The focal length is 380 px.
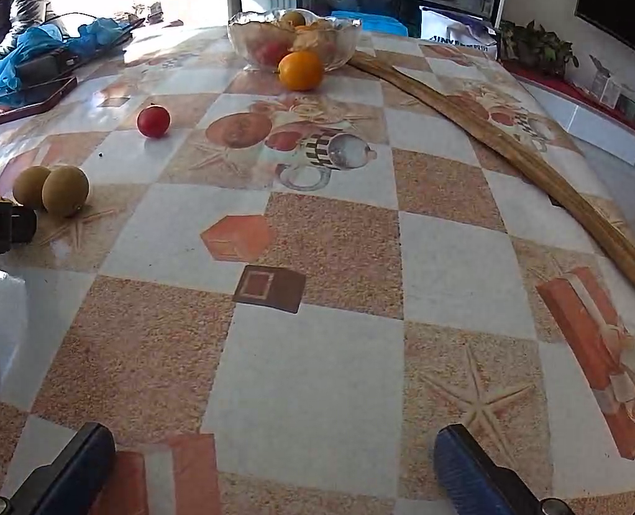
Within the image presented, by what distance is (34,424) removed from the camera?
95 millimetres

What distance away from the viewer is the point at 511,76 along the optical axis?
0.41 meters

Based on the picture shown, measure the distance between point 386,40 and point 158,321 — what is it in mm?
487

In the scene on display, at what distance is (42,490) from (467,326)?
0.15m

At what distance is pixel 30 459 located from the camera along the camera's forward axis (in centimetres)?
8.7

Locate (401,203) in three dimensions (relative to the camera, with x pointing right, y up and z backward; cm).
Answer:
(4.3, 2.8, -19.2)

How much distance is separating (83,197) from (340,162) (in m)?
0.14

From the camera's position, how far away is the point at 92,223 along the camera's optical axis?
0.17 meters

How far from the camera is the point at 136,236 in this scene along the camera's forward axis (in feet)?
0.53

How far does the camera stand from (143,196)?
182 mm

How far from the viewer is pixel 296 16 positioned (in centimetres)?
32.9

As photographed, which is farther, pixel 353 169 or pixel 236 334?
pixel 353 169

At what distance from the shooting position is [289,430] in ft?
0.35

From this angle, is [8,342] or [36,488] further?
[8,342]

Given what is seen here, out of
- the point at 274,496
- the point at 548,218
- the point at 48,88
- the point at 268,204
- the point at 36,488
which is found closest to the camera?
the point at 36,488

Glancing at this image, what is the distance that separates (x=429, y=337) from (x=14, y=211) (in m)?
0.19

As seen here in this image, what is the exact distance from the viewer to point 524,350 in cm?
13.6

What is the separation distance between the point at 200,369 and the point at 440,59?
0.45 meters

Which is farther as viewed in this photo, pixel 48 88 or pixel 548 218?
pixel 48 88

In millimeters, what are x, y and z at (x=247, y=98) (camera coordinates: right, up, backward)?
(-50, 123, -273)

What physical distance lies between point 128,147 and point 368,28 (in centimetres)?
124.9

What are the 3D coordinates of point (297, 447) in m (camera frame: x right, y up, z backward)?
(-0.005, -0.056, -0.105)

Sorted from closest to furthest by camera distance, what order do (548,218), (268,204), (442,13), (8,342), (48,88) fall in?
1. (8,342)
2. (268,204)
3. (548,218)
4. (48,88)
5. (442,13)
